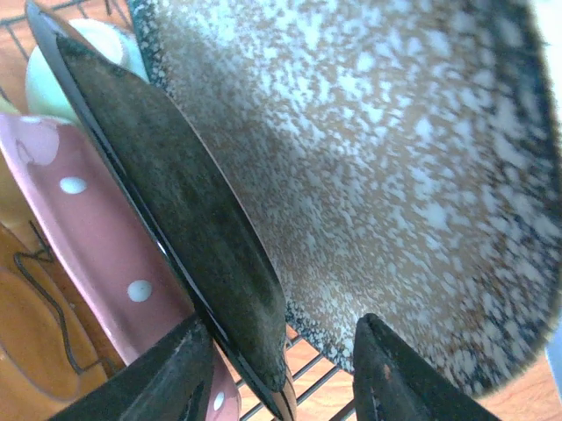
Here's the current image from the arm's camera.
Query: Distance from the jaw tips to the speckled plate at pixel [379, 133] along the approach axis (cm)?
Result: 3.9
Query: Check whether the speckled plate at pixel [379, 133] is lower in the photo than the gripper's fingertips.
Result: no
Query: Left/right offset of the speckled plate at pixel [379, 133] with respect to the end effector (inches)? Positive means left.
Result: -1.2
